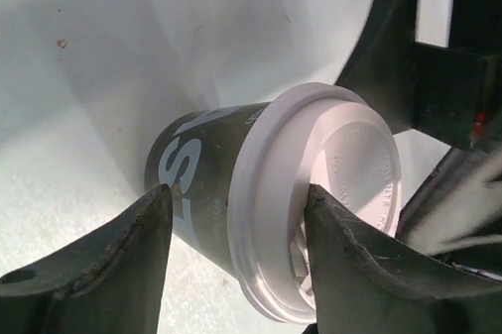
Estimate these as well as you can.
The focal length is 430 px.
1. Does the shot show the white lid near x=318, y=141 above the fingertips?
yes
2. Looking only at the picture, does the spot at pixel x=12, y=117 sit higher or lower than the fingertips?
higher
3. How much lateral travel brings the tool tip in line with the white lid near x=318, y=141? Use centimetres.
3 centimetres right
